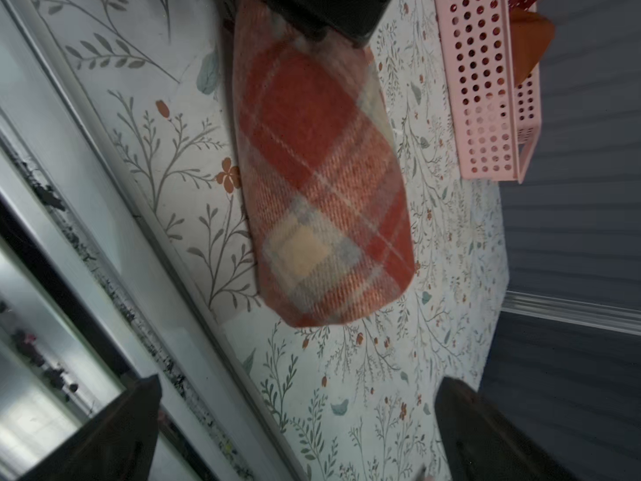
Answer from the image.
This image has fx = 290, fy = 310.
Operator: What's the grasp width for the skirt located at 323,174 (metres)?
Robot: 0.084 m
